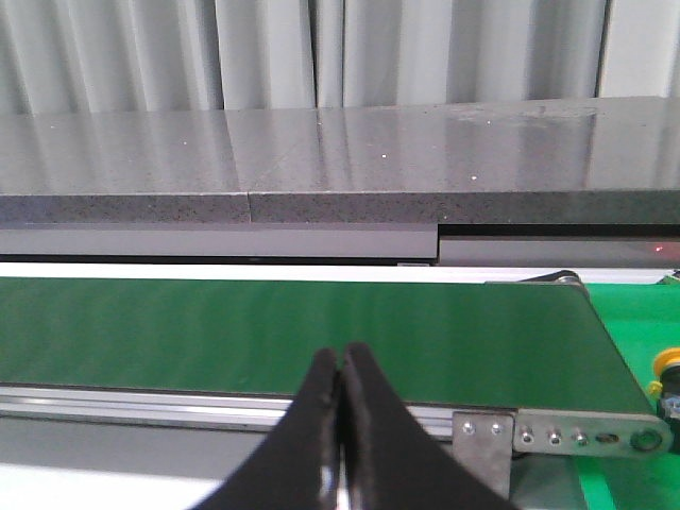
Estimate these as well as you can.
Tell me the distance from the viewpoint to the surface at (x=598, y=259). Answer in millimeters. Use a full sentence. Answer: The camera sees the surface at (x=598, y=259) at a depth of 602 mm.
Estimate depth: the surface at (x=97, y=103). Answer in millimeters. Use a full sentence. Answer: From the viewpoint of this photo, the surface at (x=97, y=103) is 1295 mm away.
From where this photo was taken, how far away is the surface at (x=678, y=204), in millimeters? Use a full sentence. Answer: Along the camera's viewing axis, the surface at (x=678, y=204) is 547 mm out.
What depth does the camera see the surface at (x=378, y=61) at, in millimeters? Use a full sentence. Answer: The distance from the camera to the surface at (x=378, y=61) is 1181 mm.
